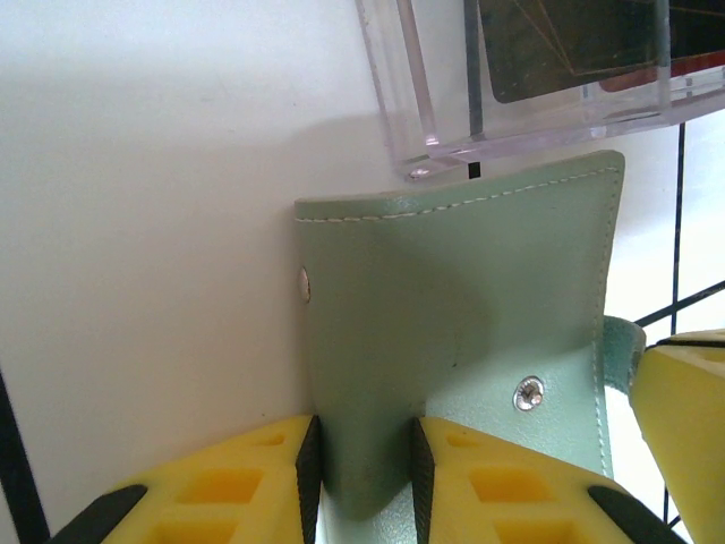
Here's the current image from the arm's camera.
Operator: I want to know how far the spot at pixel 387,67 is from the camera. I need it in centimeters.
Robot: 9.2 cm.
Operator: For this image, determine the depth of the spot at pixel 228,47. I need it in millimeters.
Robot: 76 mm.
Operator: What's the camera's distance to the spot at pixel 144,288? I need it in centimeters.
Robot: 7.5 cm.
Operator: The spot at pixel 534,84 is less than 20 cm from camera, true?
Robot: Yes.
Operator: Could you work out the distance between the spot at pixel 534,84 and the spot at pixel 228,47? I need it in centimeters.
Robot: 6.3 cm.
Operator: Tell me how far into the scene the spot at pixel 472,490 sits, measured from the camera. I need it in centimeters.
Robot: 6.3 cm.
